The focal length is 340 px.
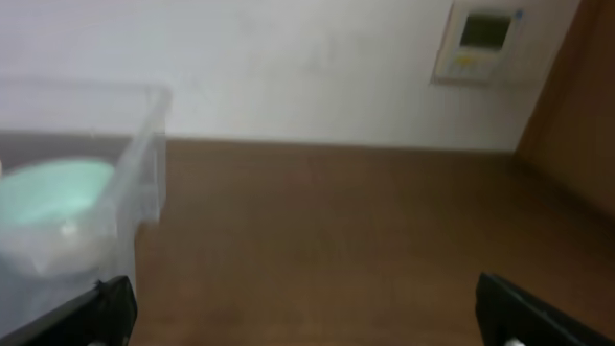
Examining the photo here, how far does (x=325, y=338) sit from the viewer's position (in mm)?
282

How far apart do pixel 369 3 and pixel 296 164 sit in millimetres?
285

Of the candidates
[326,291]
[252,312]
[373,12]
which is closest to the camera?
[252,312]

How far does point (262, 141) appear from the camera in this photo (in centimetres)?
62.5

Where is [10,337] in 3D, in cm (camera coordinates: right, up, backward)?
(-5.8, -3.2, -6.4)

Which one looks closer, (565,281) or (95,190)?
(95,190)

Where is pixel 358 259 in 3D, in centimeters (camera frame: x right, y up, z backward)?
(5.5, -9.5, -37.3)

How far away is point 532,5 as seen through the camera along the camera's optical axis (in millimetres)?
584

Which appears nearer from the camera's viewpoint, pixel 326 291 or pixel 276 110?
pixel 326 291

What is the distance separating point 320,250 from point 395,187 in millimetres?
202

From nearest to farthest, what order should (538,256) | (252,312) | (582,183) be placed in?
(252,312)
(538,256)
(582,183)

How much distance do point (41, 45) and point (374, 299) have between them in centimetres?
59.5

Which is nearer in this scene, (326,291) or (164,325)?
(164,325)

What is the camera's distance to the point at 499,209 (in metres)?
0.51

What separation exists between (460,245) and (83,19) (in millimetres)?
617

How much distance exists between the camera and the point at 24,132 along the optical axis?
15.04 inches

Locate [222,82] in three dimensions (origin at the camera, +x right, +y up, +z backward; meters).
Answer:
(-0.145, 0.154, -0.569)

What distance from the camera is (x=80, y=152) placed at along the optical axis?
1.323 ft

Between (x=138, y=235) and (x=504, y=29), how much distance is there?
0.66 meters

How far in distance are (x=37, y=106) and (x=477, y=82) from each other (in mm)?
683

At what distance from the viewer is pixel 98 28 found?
19.77 inches

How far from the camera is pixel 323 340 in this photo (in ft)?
0.92

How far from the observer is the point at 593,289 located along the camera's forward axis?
0.38 meters
